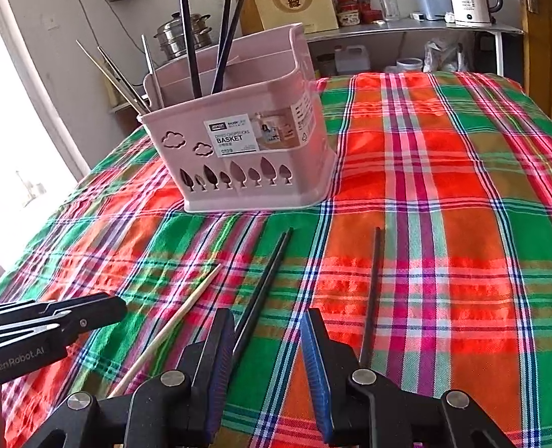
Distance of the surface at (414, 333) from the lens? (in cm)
I'd estimate 15.1 cm.
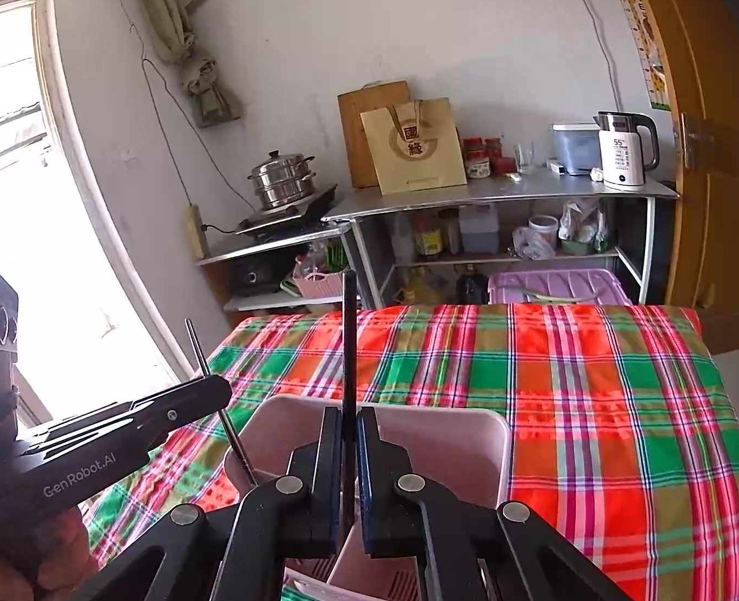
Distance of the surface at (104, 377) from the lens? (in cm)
I'd estimate 218.9 cm.
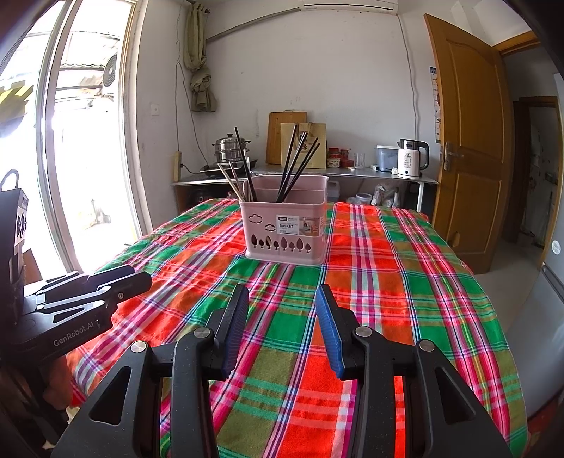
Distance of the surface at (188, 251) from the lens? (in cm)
I'd estimate 42.7 cm.
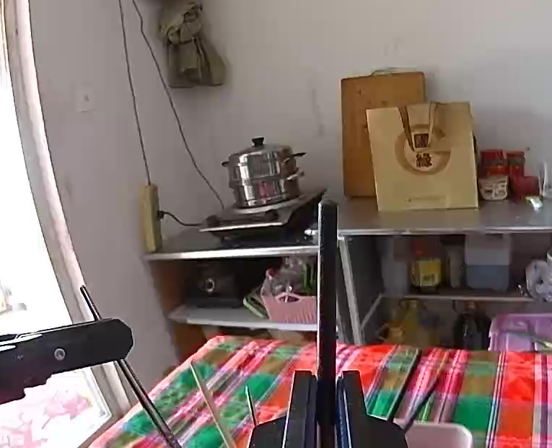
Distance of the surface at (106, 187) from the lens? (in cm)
I'd estimate 145.2 cm.
